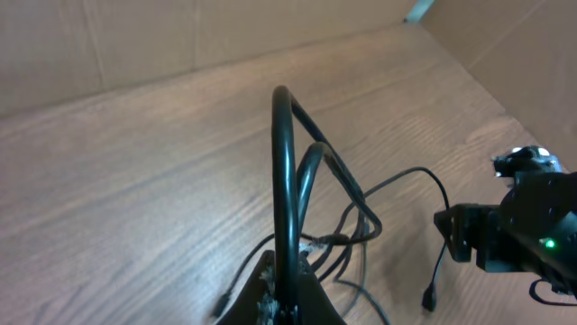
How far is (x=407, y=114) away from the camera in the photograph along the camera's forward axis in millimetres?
659

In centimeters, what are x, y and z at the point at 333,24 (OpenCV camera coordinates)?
(10.0, -31.4, 66.4)

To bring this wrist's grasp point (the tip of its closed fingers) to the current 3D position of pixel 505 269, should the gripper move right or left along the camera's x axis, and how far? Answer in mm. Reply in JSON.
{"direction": "right", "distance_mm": 228}

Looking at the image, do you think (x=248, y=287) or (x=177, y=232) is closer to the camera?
(x=248, y=287)

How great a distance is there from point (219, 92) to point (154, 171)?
0.185 meters

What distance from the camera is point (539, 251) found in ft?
0.699

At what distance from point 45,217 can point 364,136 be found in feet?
1.675

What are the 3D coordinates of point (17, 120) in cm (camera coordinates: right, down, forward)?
(-36.1, -5.6, 38.5)

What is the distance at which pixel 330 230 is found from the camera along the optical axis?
455 mm

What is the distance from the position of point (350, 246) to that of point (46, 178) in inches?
16.60

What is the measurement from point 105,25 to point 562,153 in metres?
1.027

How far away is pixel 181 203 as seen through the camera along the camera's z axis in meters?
0.401

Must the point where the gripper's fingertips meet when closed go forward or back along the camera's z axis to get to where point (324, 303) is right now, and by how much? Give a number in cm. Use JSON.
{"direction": "back", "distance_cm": 3.3}

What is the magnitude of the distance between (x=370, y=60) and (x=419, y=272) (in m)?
0.490

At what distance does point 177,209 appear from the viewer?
39.5 centimetres

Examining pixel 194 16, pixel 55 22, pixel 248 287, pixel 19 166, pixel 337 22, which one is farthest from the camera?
pixel 337 22

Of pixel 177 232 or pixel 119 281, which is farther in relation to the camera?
pixel 177 232

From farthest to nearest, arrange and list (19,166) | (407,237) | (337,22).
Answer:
1. (337,22)
2. (407,237)
3. (19,166)

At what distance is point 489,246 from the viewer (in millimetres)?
304

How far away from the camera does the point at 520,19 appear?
71.7 cm

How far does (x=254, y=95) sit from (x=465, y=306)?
500 millimetres

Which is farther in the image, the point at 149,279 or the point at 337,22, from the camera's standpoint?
the point at 337,22

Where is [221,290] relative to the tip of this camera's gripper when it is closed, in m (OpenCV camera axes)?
(-0.084, 0.125, 0.270)

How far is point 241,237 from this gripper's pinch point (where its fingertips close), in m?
0.323

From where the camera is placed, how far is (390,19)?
81.0cm

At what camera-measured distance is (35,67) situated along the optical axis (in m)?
0.357

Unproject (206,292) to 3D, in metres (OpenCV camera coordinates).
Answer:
(-0.102, 0.158, 0.358)
